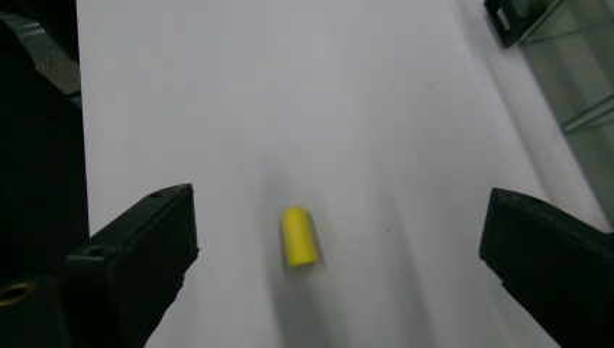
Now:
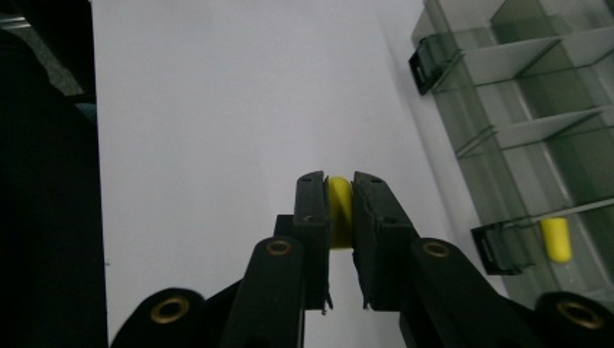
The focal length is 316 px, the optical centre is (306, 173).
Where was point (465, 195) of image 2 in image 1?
[580, 184]
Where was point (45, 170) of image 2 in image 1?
[23, 173]
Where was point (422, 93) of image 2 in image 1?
[506, 46]
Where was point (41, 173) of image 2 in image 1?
[18, 177]
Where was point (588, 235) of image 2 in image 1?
out of view
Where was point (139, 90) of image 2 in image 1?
[133, 67]
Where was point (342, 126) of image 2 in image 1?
[396, 98]
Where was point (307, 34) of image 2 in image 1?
out of view
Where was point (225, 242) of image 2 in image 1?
[247, 260]
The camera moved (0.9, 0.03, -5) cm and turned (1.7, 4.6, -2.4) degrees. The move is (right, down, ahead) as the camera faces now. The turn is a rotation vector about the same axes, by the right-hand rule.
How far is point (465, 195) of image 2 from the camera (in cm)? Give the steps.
In image 1: (580, 184)
Lens distortion: small
With the camera's turn undone = (580, 184) rotated by (-1.7, -4.6, 2.4) degrees = (538, 203)
Disparity in x = 538 - 465 = 73 px
Pixels from centre = 538 - 306 = 232 px
Depth = (focal length * move right - pixels from centre * move ahead) / disparity = (316 * 0.9 - 232 * (-5)) / 73 = (284.4 - (-1160)) / 73 = 1444.4 / 73 = 19.8 cm
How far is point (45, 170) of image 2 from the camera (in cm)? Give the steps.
In image 1: (23, 173)
Lens distortion: small
With the camera's turn undone = (23, 173) rotated by (-1.7, -4.6, 2.4) degrees = (-26, 169)
Disparity in x = -26 - 45 = -71 px
Pixels from centre = -26 - 306 = -332 px
Depth = (focal length * move right - pixels from centre * move ahead) / disparity = (316 * 0.9 - (-332) * (-5)) / (-71) = (284.4 - 1660) / (-71) = -1375.6 / (-71) = 19.4 cm
